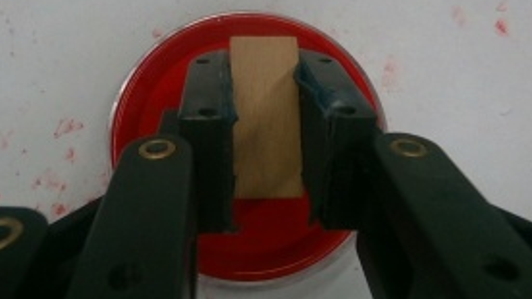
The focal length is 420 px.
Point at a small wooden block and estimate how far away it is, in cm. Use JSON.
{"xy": [263, 54], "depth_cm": 10.3}
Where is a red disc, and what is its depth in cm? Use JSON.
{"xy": [276, 244], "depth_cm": 11.2}
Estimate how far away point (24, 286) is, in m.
0.054
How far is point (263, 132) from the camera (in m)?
0.102
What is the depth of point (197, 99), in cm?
8.7
